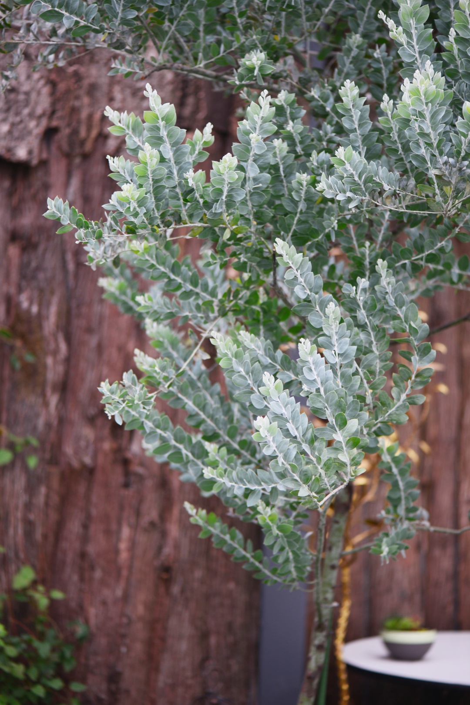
* **range to the ceramic bowl at x=408, y=643:** 1.93 metres
* **pixel x=463, y=336 or pixel x=401, y=403 nearer camera:** pixel x=401, y=403
* **sensor-to-pixel x=105, y=537 distance:** 2.10 metres
* **pixel x=429, y=574 depth:** 2.43 metres
* **estimated 3D distance, the ceramic bowl at x=408, y=643 to pixel x=463, y=336:** 1.13 metres
* **pixel x=429, y=574 to pixel x=401, y=403 straight line:** 1.32 metres
